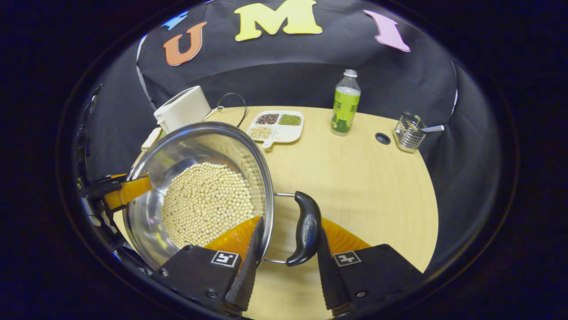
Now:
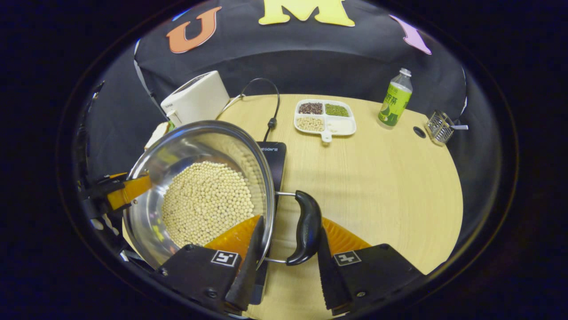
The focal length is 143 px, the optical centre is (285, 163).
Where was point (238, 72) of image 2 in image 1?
[221, 86]
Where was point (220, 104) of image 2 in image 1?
[201, 114]
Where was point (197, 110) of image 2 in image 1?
[181, 120]
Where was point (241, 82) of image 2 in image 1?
[223, 94]
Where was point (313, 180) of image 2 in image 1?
hidden
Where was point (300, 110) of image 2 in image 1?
[257, 121]
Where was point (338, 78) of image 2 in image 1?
[306, 89]
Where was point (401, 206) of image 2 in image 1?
[329, 211]
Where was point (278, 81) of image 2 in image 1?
[251, 94]
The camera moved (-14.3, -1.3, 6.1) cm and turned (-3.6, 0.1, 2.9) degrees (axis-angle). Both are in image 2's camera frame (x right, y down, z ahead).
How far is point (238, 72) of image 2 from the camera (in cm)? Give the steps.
Same point in image 1: (221, 86)
Lens distortion: too large to triangulate
Depth ≈ 46.6 cm
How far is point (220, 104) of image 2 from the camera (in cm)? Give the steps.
Same point in image 1: (201, 114)
Lens distortion: too large to triangulate
Depth ≈ 41.1 cm
